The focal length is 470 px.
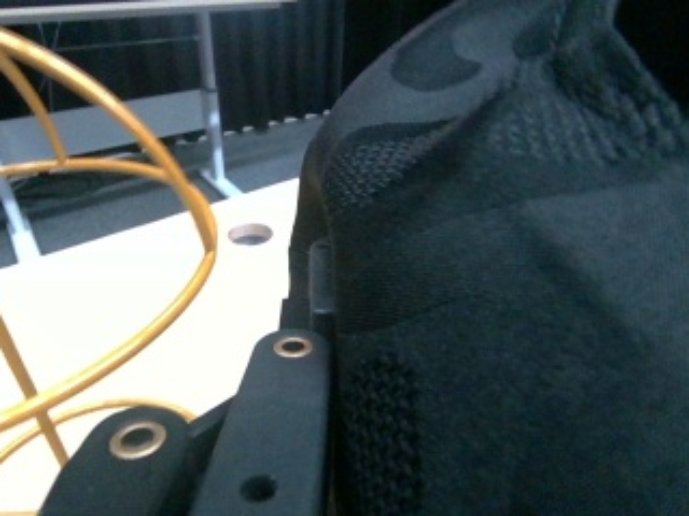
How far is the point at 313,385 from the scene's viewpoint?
0.071m

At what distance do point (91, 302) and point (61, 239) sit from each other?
1367mm

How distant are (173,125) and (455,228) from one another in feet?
6.147

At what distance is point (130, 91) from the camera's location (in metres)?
1.910

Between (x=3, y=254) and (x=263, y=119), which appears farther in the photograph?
(x=263, y=119)

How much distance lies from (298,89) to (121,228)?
4.607ft

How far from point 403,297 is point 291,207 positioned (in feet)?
1.654

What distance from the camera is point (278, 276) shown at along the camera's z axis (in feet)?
1.465

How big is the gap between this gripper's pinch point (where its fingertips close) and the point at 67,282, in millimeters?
401

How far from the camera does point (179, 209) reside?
5.762 ft

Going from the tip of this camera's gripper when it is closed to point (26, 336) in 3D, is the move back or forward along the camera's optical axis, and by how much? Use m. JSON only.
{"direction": "forward", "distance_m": 0.245}

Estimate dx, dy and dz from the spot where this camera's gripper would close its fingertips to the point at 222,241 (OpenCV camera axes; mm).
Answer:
(-131, -25, 378)

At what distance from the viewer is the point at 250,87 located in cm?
240.0

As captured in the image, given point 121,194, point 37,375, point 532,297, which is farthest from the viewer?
point 121,194

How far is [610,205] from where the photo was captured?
0.063 metres

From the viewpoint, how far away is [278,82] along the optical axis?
8.216ft

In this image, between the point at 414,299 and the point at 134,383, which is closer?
the point at 414,299

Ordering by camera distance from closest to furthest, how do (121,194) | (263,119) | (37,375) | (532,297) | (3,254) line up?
(532,297) < (37,375) < (3,254) < (121,194) < (263,119)

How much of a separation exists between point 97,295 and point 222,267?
0.116 metres

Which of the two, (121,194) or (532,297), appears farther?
(121,194)

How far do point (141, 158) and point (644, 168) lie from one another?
7.448 feet

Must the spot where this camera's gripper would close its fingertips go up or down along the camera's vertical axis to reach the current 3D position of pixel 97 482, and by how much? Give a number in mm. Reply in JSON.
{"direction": "down", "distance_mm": 20}

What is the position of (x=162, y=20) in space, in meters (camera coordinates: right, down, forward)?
(-0.745, -0.975, 1.855)

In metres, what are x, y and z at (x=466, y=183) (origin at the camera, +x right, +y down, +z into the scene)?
(0.017, -0.010, 0.066)

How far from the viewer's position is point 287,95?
2585 mm

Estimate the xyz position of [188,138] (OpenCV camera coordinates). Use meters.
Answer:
(-0.758, -0.581, 2.219)

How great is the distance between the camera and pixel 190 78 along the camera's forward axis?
6.755 feet
